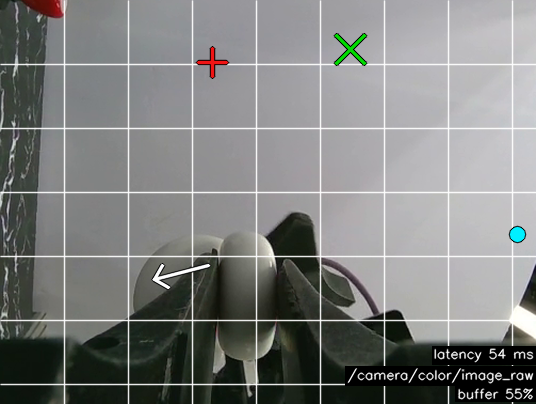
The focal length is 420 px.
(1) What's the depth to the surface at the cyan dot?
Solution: Its depth is about 840 mm.
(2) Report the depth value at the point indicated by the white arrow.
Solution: 156 mm from the camera.
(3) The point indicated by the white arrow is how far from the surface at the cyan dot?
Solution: Straight line: 873 mm.
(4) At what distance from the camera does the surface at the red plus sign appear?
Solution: The depth is 678 mm.
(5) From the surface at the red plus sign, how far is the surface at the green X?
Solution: Somewhere around 234 mm.
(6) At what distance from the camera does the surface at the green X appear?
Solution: Its depth is about 717 mm.
